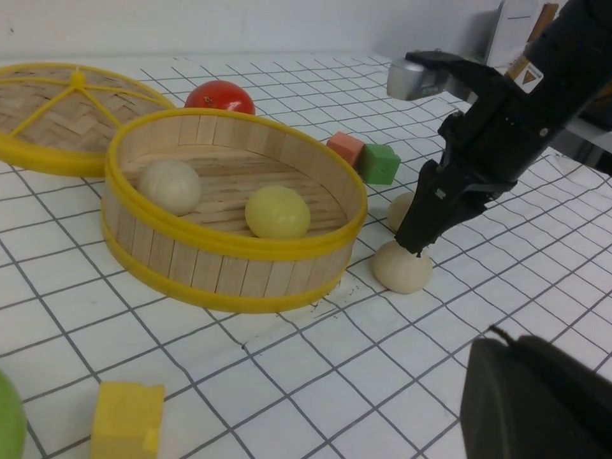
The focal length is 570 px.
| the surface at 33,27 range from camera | 27.2 inches |
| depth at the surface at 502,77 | 16.2 inches |
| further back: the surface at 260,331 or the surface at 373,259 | The surface at 373,259 |
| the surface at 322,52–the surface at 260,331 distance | 31.0 inches |
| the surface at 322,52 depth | 43.1 inches |
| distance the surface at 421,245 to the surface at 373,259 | 2.4 inches |
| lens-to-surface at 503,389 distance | 3.8 inches |
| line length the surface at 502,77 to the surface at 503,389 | 14.1 inches |
